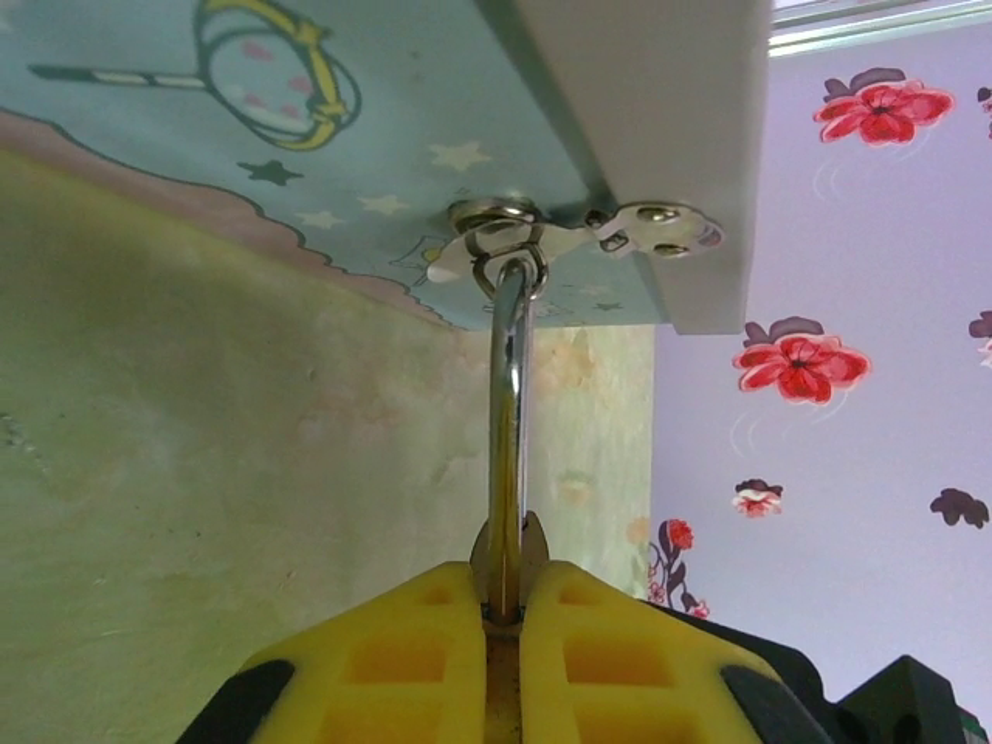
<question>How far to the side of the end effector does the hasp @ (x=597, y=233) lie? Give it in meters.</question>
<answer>right: 0.013</answer>
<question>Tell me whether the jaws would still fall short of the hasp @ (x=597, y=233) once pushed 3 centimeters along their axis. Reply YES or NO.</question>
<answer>NO</answer>
